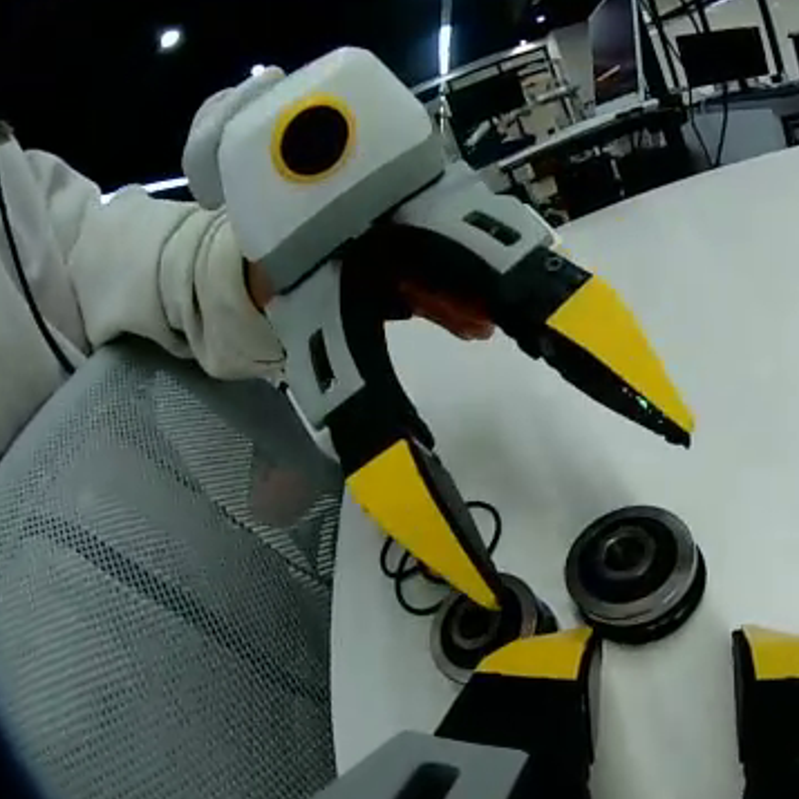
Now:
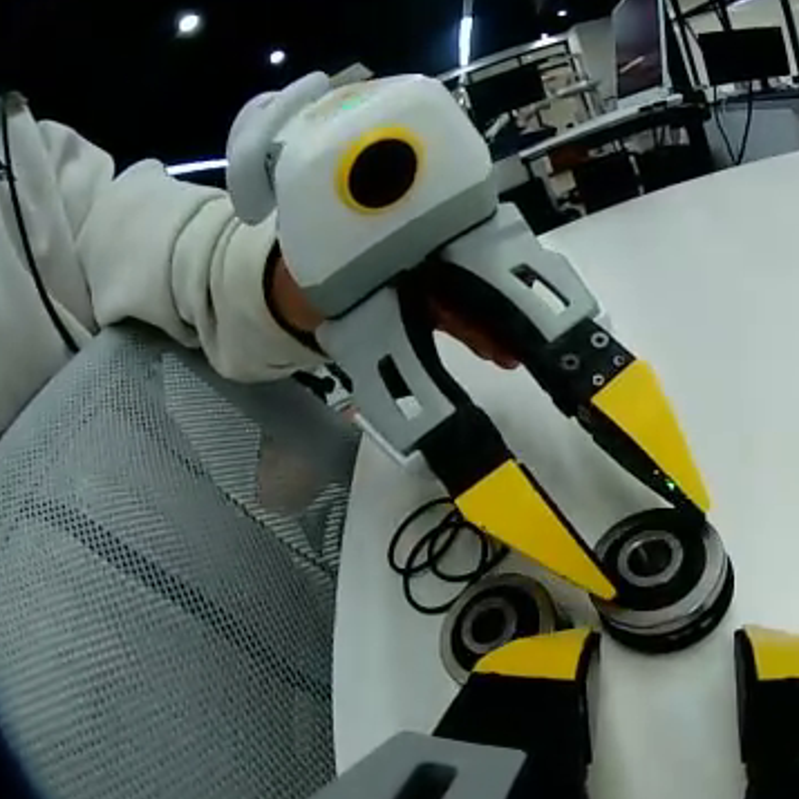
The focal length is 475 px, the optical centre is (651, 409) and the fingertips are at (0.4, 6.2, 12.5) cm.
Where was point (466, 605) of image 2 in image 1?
[453, 604]
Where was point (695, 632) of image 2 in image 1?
[670, 623]
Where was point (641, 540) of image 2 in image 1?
[616, 537]
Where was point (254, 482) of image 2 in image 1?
[247, 495]
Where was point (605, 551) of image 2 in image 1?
[581, 548]
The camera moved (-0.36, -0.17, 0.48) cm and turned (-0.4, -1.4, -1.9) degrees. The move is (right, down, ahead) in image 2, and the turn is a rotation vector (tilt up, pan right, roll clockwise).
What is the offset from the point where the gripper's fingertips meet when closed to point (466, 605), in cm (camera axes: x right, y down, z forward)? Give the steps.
Same point in image 1: (453, 604)
Lens distortion: noticeable, but triangulation still works here
Corrected for the turn = (453, 604) rotated by (0.4, 1.4, 1.9) degrees = (461, 592)
Shift in y = 592 − 605 = -13 px
Pixels from centre = 592 − 409 = 183 px
Depth = (focal length × move down − pixels from centre × move ahead) / shift = (475 × (-0.17) − 183 × 0.48) / (-13) = (-80.75 − 87.84) / (-13) = -168.59 / (-13) = 13.0 cm
Right of the camera ≈ -5.7 cm
Down from the camera ≈ 6.1 cm
Offset = (right, down, depth) − fingertips = (-5.7, 6.1, 13.0) − (0.4, 6.2, 12.5) = (-6.1, -0.1, 0.5) cm
Between the fingers? no
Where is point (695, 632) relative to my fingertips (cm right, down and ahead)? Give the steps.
Same point in image 1: (670, 623)
Lens distortion: too large to triangulate
Depth by eye ≈ 11.9 cm
Right of the camera ≈ 1.2 cm
Down from the camera ≈ 6.1 cm
Offset = (right, down, depth) − fingertips = (1.2, 6.1, 11.9) − (0.4, 6.2, 12.5) = (0.8, -0.1, -0.6) cm
Between the fingers? yes
